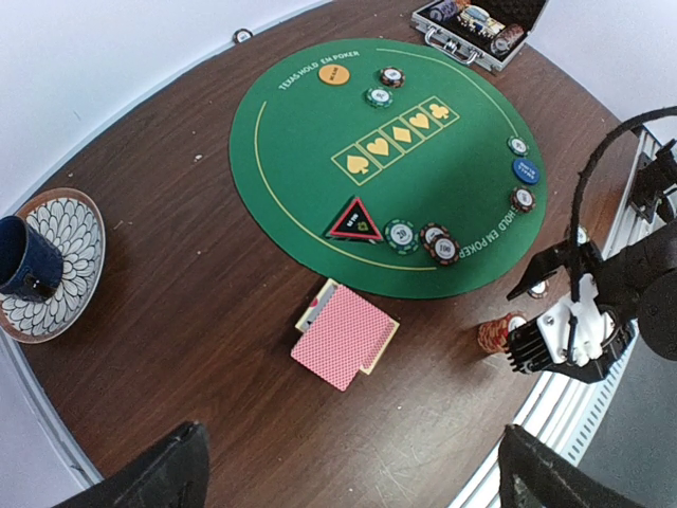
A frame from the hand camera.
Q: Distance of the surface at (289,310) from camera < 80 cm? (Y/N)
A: Y
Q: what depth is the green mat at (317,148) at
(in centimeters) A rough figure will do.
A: 46
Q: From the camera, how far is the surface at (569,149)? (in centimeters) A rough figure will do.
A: 54
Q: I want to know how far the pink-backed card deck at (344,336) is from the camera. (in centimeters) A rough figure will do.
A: 35
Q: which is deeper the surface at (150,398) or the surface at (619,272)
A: surface at (150,398)
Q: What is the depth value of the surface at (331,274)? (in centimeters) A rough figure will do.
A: 40
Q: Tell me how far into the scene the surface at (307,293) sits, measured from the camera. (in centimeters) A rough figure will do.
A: 39
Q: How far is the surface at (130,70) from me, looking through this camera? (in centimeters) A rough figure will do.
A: 44
